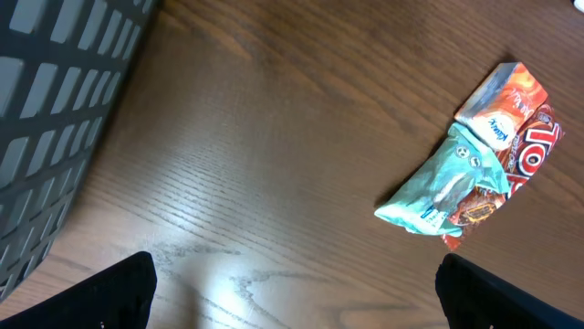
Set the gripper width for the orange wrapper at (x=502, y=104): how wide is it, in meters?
0.073 m
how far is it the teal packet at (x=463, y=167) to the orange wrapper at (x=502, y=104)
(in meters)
0.070 m
